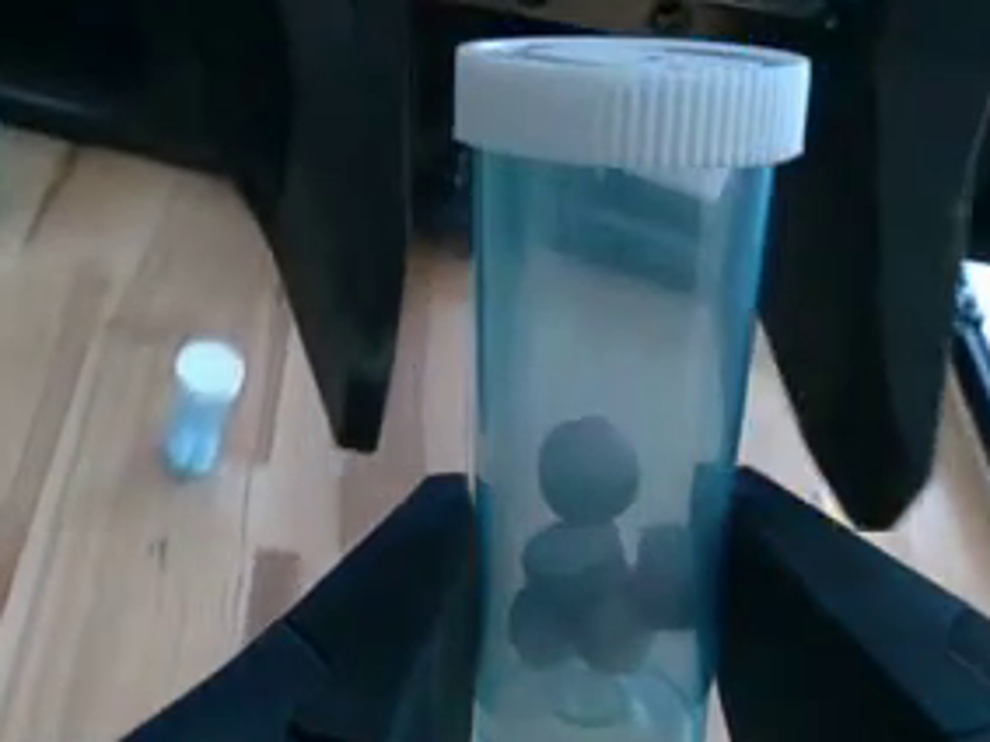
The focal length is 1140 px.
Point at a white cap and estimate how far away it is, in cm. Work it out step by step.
Location: (564, 99)
Endpoints: (454, 95), (807, 109)
Size in the image = sqrt((807 - 454)^2 + (109 - 95)^2) = 353 px
Real size ≈ 2.6 cm
Depth = focal length * real size / size in the image = 1140 * 2.6 / 353 = 8.4 cm
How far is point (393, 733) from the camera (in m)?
0.06
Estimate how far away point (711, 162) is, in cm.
8.1
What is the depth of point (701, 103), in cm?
7.9
